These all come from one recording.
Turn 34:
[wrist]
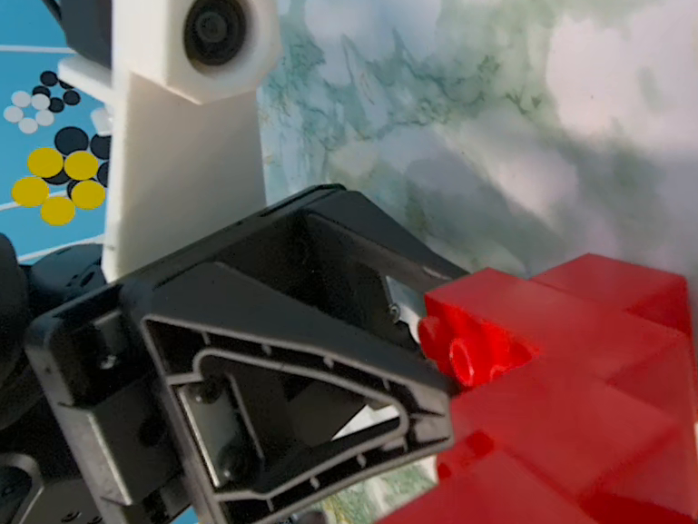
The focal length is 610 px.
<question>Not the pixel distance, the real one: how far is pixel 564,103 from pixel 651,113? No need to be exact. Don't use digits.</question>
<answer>twenty-four millimetres</answer>
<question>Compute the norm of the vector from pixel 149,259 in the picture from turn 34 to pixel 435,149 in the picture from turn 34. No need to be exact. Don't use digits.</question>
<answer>eighty-six millimetres</answer>
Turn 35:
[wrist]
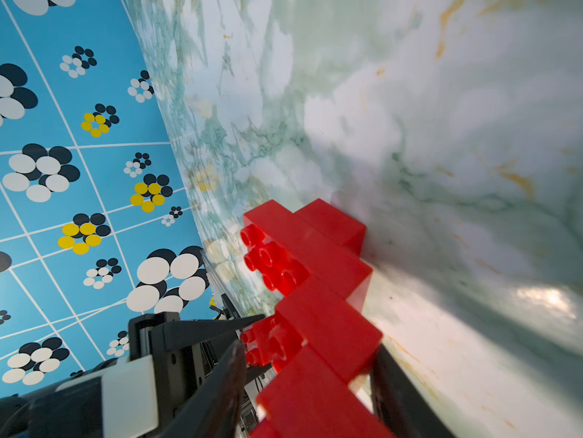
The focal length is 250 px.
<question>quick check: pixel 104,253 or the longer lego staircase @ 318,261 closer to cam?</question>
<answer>the longer lego staircase @ 318,261</answer>
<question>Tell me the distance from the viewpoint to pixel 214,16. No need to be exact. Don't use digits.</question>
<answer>one hundred seventy-four millimetres</answer>
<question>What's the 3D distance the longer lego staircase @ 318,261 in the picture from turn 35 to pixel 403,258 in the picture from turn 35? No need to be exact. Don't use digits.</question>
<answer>thirty-five millimetres</answer>
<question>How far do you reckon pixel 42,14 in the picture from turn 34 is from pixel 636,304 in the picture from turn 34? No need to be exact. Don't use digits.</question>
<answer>six hundred twenty-nine millimetres</answer>
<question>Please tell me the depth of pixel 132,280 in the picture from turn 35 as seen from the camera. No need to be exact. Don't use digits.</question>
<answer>six hundred fifty-nine millimetres</answer>
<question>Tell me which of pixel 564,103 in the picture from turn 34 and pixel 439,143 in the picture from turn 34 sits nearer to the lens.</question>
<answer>pixel 564,103 in the picture from turn 34</answer>
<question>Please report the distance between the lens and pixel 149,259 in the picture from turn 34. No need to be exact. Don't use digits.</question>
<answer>one hundred ninety millimetres</answer>
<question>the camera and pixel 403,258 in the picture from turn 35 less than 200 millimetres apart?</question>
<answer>yes</answer>
